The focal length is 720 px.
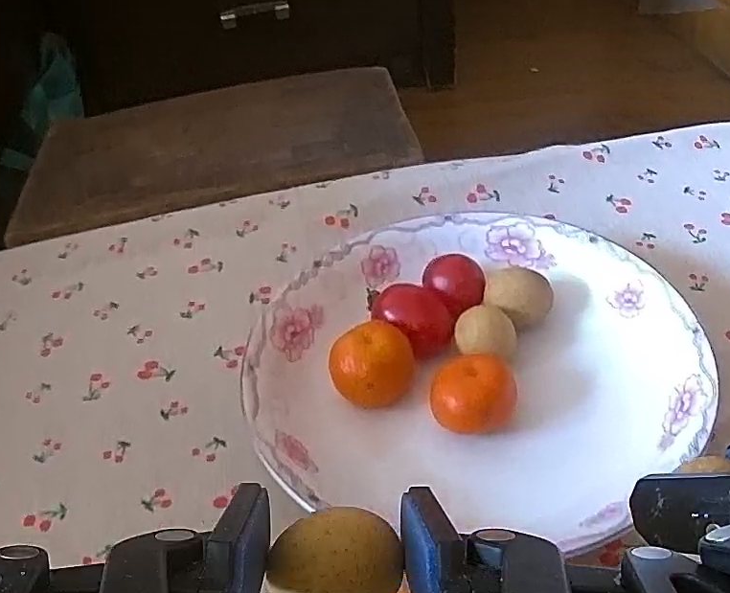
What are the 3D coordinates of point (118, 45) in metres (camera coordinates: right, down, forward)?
(-0.331, -0.345, 0.894)

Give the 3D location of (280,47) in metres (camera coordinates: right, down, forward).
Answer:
(-0.115, -0.346, 0.949)

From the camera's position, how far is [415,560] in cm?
12.4

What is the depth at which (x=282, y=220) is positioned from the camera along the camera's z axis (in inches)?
15.94

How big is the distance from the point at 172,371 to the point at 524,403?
161 mm

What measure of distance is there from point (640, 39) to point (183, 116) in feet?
3.156

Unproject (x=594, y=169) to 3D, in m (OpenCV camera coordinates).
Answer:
(0.138, -0.078, 0.413)

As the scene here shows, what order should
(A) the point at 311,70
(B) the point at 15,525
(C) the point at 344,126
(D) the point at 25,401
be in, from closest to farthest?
(B) the point at 15,525, (D) the point at 25,401, (C) the point at 344,126, (A) the point at 311,70

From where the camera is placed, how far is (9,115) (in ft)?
2.286

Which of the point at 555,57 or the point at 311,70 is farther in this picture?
the point at 555,57

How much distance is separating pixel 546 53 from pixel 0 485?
3.564 ft

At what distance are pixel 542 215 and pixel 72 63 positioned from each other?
2.335 ft

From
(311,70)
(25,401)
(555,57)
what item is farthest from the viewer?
(555,57)

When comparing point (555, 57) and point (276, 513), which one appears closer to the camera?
point (276, 513)

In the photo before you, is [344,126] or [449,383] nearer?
[449,383]

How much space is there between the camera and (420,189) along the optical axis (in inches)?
16.12

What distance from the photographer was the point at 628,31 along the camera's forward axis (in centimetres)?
119.1

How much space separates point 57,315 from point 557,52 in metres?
0.998

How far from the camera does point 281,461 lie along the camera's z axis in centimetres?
24.3

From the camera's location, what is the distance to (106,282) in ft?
1.260

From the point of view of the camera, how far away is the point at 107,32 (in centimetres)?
87.8

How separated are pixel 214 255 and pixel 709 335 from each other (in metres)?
0.262

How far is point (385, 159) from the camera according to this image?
1.456ft
